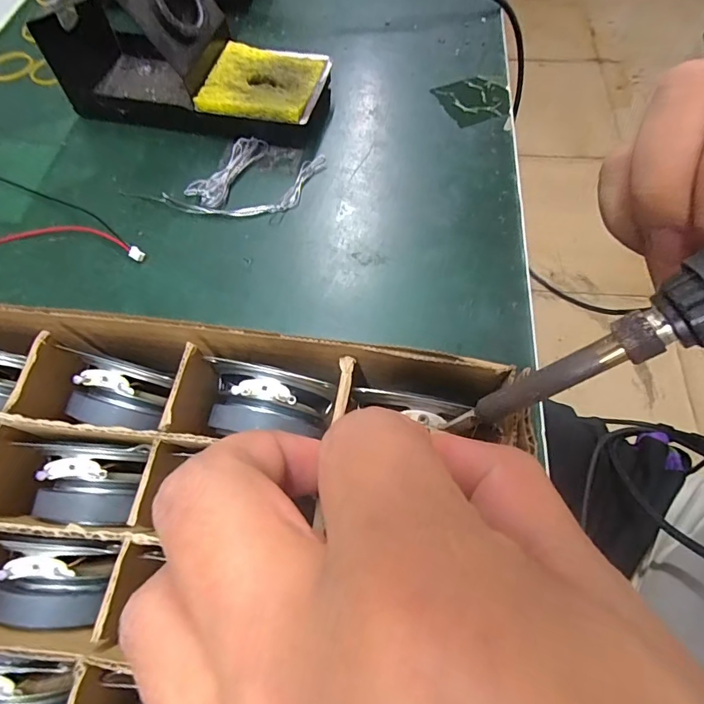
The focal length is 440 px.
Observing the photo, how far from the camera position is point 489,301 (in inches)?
8.86

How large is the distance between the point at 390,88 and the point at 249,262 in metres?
0.167

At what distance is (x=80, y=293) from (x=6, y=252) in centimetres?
5.6

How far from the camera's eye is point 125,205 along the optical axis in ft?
0.851

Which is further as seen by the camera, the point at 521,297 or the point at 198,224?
the point at 198,224

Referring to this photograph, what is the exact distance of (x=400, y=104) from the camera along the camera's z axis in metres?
0.296

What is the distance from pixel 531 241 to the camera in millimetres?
1196

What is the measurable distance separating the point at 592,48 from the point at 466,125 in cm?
183.8

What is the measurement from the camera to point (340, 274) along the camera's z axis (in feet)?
0.771

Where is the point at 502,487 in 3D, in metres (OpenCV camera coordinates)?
(0.037, 0.033, 0.108)

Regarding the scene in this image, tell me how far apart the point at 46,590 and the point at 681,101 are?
219 millimetres

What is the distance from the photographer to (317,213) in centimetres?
25.6

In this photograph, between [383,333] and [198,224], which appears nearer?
[383,333]

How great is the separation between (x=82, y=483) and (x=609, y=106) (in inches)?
73.48

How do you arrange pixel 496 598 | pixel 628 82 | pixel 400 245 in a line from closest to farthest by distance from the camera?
pixel 496 598 < pixel 400 245 < pixel 628 82

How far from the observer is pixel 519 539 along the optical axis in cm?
9.6

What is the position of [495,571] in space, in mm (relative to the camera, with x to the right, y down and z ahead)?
(20, 31, 63)

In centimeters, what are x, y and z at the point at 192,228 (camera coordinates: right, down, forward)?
(-9.0, -7.0, 25.0)

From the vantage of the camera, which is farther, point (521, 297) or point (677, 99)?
point (521, 297)

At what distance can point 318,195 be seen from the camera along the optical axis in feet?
0.860

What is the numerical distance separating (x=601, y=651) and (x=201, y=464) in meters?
0.075

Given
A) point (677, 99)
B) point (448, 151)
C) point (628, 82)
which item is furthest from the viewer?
point (628, 82)

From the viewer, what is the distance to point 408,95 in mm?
302
